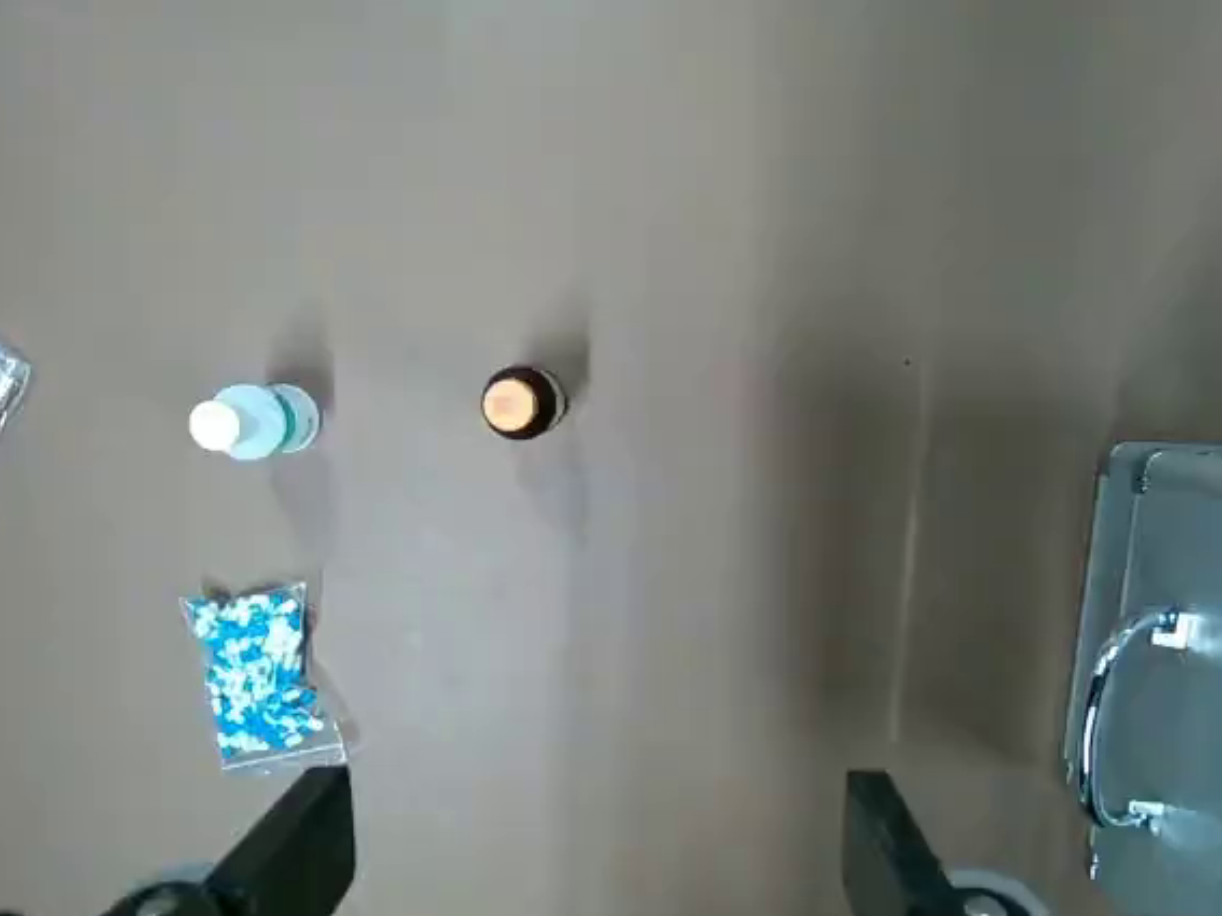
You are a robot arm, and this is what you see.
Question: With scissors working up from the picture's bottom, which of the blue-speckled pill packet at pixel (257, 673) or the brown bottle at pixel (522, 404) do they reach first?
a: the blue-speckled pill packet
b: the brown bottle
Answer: a

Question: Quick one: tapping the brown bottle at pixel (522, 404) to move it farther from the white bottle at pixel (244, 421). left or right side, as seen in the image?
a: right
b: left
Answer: b

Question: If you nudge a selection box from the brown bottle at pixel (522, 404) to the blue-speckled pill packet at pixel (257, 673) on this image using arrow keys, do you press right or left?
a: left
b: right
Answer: a

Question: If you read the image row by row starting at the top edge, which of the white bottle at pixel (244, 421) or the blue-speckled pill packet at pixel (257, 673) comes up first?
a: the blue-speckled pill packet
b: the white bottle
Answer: b

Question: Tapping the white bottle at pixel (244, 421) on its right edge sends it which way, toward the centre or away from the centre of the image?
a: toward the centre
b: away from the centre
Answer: b

